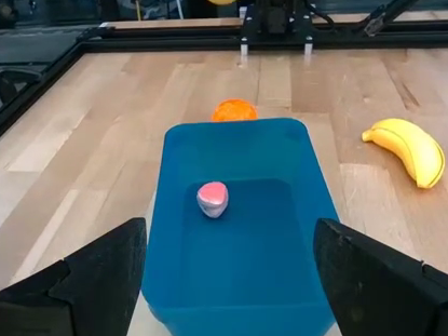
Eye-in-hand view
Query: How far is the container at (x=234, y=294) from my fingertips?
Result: ~17 cm
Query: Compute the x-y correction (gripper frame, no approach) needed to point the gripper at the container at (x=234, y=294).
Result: right: 2 cm / down: 12 cm
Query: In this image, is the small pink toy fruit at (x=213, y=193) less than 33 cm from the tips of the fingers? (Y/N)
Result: Y
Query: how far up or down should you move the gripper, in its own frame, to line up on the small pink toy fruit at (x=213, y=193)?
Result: down: 7 cm
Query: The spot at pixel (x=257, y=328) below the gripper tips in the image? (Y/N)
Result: Y
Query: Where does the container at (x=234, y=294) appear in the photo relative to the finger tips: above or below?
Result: below
